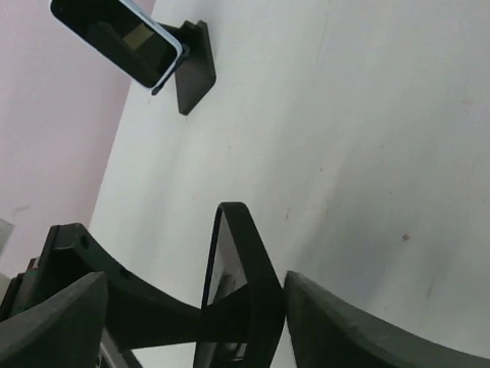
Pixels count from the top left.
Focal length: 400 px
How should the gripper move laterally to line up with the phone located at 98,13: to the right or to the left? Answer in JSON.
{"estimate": "left"}

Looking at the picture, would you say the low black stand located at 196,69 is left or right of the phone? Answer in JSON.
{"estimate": "right"}

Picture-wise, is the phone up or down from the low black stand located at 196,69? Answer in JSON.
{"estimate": "up"}

